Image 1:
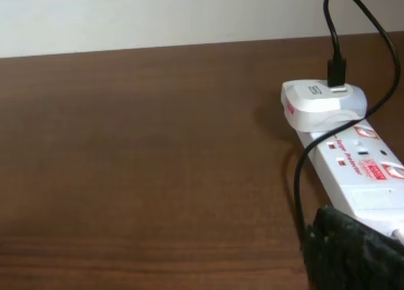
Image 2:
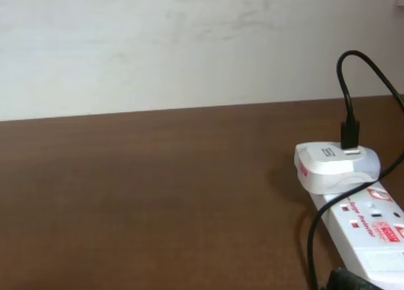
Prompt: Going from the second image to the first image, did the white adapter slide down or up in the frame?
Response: up

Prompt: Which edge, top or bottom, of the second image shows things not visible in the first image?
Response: top

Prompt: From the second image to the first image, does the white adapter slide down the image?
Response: no

